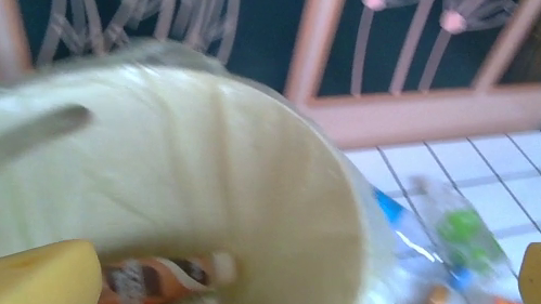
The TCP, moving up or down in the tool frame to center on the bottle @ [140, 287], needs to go 24.9 cm down.
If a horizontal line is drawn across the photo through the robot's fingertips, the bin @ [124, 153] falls above it.
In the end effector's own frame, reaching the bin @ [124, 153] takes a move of 15.7 cm left, 12.6 cm down and 24.0 cm forward.
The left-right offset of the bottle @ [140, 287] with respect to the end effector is 15.2 cm left.
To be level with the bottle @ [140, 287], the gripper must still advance 20.5 cm.
